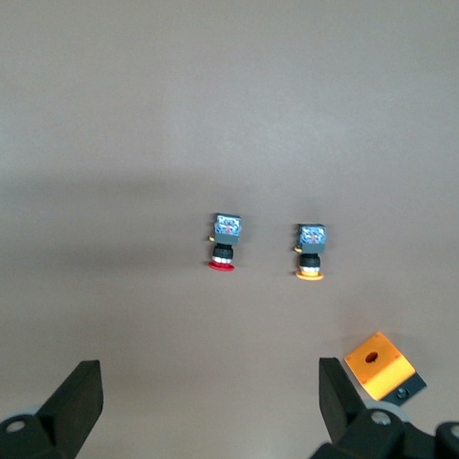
Give the distance from the end effector fingertips to the yellow-capped button at x=311, y=251.
(A) 37.2 cm
(B) 78.2 cm
(A) 37.2 cm
